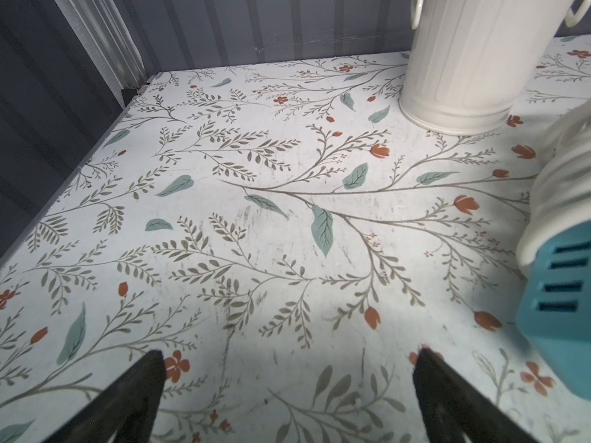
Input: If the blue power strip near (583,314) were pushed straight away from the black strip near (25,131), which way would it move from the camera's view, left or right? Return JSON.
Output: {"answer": "right"}
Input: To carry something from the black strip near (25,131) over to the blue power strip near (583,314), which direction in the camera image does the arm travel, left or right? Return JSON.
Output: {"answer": "right"}
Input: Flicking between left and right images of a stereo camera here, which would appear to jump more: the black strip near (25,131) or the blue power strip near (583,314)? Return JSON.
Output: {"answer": "the blue power strip"}
